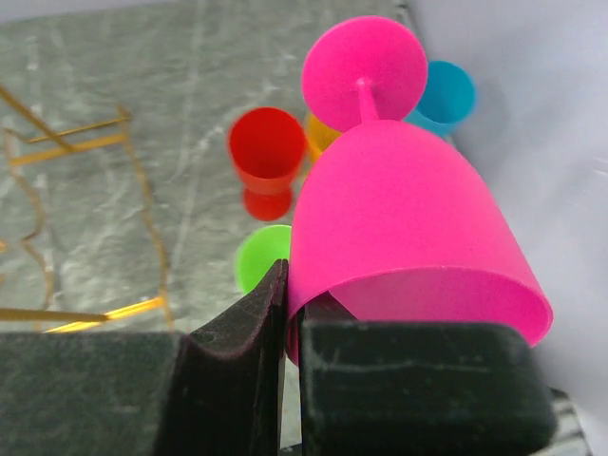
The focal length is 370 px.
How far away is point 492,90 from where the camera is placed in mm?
529

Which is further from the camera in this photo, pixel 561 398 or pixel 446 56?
pixel 446 56

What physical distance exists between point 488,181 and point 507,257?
53.2cm

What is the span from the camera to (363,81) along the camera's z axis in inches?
8.16

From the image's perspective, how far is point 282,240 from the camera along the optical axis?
0.400 m

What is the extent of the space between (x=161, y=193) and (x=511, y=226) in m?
0.514

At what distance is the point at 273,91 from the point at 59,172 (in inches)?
13.28

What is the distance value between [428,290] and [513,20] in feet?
1.533

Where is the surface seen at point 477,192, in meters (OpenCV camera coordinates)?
(0.052, -0.010, 0.117)

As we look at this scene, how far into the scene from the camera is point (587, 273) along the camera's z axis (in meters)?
0.434

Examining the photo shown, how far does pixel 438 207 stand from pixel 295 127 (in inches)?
12.70

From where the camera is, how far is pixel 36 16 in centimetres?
59.3

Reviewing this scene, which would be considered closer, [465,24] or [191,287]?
[191,287]

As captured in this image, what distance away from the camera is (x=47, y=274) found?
0.495 meters

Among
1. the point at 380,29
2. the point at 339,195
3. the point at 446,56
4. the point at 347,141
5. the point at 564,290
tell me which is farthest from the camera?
the point at 446,56

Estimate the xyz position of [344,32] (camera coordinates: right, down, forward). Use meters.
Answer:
(0.017, -0.100, 0.192)

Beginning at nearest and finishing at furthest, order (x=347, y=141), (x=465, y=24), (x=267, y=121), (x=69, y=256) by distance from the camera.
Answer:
(x=347, y=141) → (x=267, y=121) → (x=69, y=256) → (x=465, y=24)

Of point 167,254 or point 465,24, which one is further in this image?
point 465,24

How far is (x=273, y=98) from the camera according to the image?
23.28 inches

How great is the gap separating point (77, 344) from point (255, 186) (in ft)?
1.241

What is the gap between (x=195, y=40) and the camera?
0.606 meters

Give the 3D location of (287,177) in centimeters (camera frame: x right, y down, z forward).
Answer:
(-2.4, -4.9, 38.5)

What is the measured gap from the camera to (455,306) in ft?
0.495
